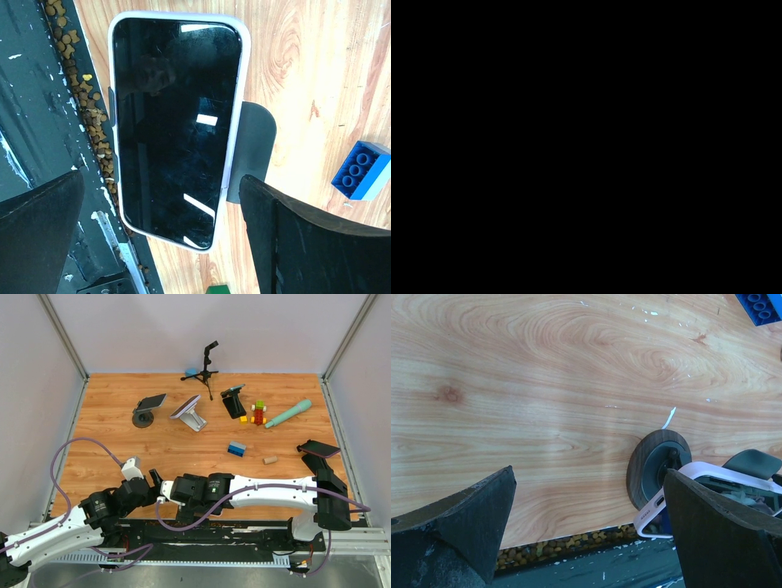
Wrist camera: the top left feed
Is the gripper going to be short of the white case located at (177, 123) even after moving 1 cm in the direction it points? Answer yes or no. Yes
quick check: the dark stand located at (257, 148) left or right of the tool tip right
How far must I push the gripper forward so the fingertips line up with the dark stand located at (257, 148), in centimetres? 1.2
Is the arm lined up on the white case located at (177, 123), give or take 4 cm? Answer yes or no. Yes
